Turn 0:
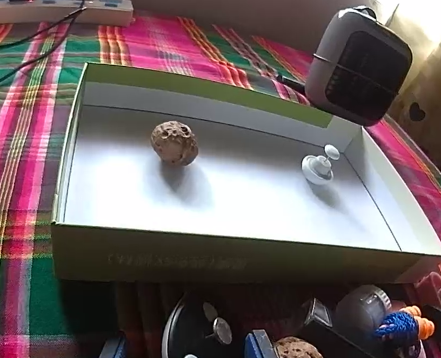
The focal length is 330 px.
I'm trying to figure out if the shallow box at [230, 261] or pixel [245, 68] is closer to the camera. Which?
shallow box at [230, 261]

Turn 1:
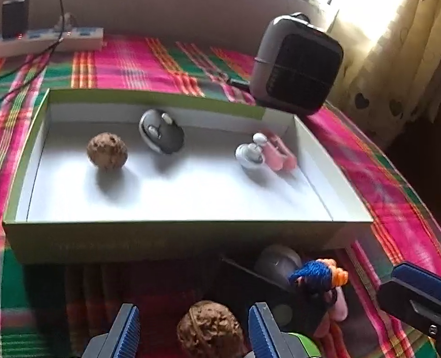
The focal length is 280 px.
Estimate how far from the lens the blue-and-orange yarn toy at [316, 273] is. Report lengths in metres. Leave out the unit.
0.136

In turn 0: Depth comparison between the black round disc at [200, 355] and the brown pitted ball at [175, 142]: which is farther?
brown pitted ball

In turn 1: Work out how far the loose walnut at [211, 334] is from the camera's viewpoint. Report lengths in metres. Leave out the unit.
0.105

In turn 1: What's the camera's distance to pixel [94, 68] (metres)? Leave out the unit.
0.322

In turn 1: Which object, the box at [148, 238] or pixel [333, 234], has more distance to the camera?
pixel [333, 234]

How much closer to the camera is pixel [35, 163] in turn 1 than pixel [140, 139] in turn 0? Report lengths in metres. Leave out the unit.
0.048

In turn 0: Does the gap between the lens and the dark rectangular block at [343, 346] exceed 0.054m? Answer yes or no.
yes

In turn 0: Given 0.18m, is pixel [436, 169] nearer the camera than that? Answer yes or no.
no

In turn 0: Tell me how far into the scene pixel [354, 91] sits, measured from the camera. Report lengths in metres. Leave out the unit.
0.364

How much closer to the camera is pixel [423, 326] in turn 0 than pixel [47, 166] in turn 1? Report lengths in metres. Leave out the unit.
0.049

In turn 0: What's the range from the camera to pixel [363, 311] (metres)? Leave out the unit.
0.139

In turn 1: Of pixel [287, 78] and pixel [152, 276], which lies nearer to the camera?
pixel [152, 276]

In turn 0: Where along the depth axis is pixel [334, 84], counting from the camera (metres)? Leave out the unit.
0.358

